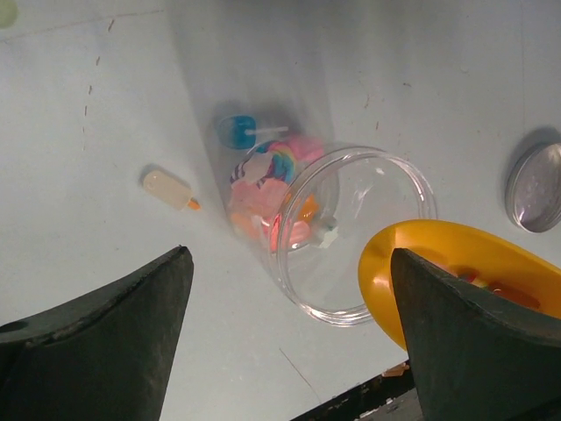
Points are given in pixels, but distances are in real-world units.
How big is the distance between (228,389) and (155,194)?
157mm

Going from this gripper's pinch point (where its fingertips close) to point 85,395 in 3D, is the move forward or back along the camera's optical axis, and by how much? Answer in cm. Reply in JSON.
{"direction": "back", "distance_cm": 7.4}

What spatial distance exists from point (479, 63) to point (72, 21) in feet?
0.912

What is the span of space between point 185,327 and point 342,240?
0.127 m

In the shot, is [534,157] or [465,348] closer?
[465,348]

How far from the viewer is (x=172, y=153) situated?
22.3 cm

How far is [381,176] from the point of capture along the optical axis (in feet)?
0.923

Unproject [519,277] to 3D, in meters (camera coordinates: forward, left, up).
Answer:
(0.149, -0.098, -0.027)

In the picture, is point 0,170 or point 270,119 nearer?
point 0,170

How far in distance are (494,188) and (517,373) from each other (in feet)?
1.016

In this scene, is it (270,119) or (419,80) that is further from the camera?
(419,80)

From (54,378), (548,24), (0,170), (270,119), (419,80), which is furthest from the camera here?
(548,24)

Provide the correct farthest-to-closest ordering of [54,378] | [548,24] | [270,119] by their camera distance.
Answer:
[548,24]
[270,119]
[54,378]

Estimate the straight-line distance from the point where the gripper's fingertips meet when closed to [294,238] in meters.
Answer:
0.111

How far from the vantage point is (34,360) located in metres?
0.062

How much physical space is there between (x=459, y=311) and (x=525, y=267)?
0.086m

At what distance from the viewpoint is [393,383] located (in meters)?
0.360

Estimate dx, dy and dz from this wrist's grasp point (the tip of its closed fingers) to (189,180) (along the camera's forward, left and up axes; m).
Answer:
(0.082, 0.058, 0.036)

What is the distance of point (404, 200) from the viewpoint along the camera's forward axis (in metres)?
0.295

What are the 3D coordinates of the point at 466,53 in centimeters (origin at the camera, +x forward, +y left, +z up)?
(28.2, -14.3, 12.0)

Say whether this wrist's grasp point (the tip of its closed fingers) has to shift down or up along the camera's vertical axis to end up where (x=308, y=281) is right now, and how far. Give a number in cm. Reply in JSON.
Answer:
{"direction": "down", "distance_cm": 3.5}

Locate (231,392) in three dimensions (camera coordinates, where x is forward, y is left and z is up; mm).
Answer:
(281, 36, -136)

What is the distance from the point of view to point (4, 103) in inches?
7.45

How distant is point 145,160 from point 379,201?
16.8cm

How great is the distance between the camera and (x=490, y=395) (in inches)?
2.84

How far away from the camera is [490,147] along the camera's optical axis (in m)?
0.315

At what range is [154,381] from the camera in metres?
0.112
